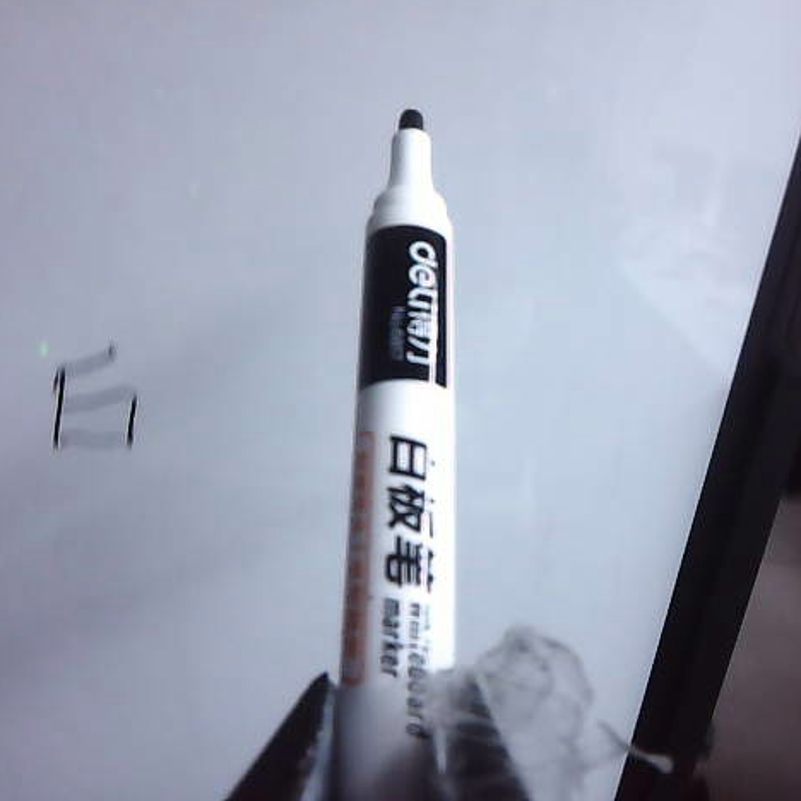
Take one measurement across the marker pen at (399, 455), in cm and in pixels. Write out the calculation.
True size ≈ 1.4 cm
Edge pixels: (352, 453), (453, 459)
Apparent size = √((453 − 352)² + (459 − 453)²) = 101 px
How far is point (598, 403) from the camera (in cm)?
42.0
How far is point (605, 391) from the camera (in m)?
0.417
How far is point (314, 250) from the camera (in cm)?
40.1
